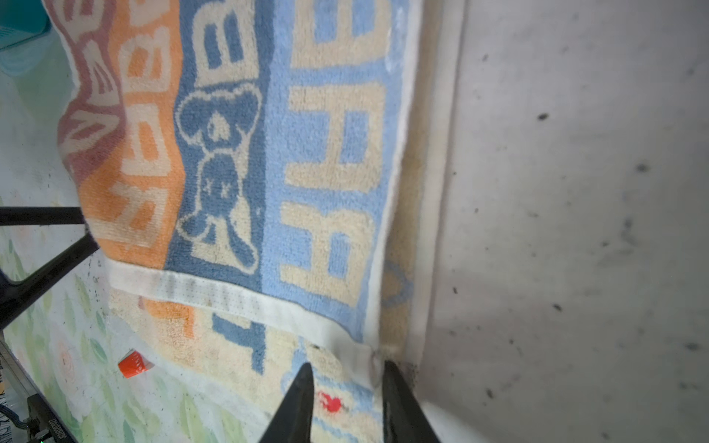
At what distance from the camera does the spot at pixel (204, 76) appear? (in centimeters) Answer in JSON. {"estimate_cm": 11.4}
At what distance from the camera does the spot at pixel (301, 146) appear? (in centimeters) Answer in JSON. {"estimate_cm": 9.6}
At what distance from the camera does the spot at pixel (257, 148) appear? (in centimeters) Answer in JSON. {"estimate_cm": 10.6}
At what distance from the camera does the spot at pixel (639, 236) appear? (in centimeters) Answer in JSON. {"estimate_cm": 6.5}
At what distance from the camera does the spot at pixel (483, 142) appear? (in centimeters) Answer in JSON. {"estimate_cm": 7.7}
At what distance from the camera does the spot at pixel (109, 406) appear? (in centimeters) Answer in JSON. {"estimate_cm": 25.2}
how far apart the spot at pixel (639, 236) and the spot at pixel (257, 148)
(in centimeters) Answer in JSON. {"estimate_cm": 12.7}
